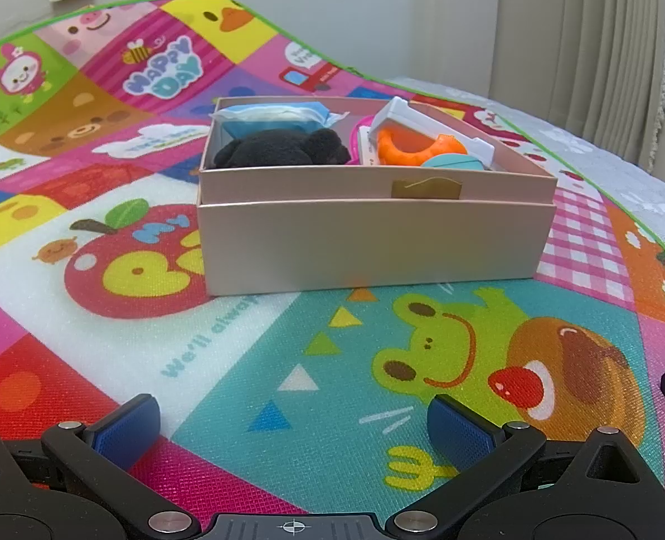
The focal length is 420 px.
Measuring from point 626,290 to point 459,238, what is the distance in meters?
0.142

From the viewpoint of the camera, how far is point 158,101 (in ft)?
1.956

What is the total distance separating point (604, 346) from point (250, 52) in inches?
28.71

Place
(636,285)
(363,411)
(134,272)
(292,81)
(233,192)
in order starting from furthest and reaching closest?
(292,81)
(636,285)
(134,272)
(233,192)
(363,411)

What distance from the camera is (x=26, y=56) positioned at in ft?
1.681

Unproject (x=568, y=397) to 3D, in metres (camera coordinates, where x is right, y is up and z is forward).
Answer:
(0.105, -0.053, 0.156)

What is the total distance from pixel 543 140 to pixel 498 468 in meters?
0.704

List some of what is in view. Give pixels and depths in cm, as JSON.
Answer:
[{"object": "colourful cartoon play mat", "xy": [13, 289], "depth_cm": 18.8}]

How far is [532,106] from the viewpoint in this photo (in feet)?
5.025

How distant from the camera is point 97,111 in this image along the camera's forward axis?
551 mm

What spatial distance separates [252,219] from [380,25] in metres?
1.308

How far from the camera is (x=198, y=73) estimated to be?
637mm

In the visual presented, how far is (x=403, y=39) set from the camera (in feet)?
4.116

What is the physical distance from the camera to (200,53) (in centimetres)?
64.2

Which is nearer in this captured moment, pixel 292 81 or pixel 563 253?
pixel 563 253

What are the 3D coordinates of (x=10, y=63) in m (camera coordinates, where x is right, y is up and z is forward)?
(-0.553, 0.383, 0.501)

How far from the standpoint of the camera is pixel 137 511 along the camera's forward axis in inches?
2.26

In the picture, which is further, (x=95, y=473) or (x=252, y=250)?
(x=252, y=250)
